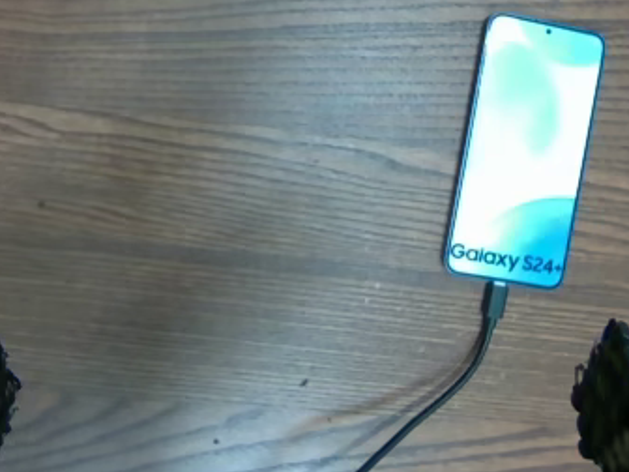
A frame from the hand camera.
(1) Determine whether the phone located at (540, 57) is within 50 cm of the end-effector fingertips.
Solution: yep
